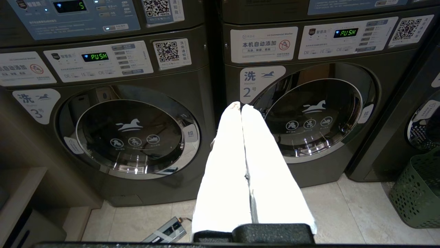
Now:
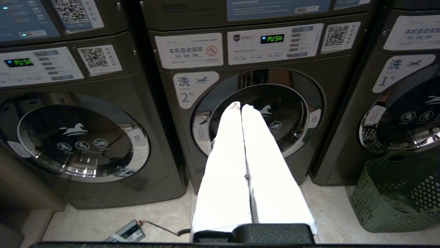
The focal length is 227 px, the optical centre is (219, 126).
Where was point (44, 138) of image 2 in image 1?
[99, 134]
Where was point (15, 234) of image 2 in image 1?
[59, 230]
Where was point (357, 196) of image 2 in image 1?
[399, 192]
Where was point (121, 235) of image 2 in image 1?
[164, 232]
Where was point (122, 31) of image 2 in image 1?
[198, 25]
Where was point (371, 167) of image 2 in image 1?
[414, 163]
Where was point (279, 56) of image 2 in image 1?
[348, 50]
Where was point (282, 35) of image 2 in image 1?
[355, 29]
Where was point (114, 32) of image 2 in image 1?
[191, 26]
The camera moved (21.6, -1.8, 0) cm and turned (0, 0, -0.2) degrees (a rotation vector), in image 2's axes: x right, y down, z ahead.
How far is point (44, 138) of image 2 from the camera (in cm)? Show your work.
Same point in image 1: (99, 134)
Lens distortion: small
Without the rotation = (99, 134) rotated by (0, 0, 0.2) degrees = (99, 134)
Disparity in x = 99 - 44 = 55 px
Pixels from centre = 99 - 219 = -120 px
Depth = (focal length * move right - pixels from centre * move ahead) / disparity = (227 * 21.6 - (-120) * 0) / 55 = (4903.2 - 0) / 55 = 4903.2 / 55 = 89.1 cm
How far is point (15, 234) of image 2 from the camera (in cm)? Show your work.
Same point in image 1: (59, 230)
Lens distortion: small
Without the rotation = (59, 230) rotated by (0, 0, 0.2) degrees = (59, 229)
Disparity in x = 59 - 15 = 44 px
Pixels from centre = 59 - 219 = -160 px
Depth = (focal length * move right - pixels from centre * move ahead) / disparity = (227 * 21.6 - (-160) * 0) / 44 = (4903.2 - 0) / 44 = 4903.2 / 44 = 111.4 cm
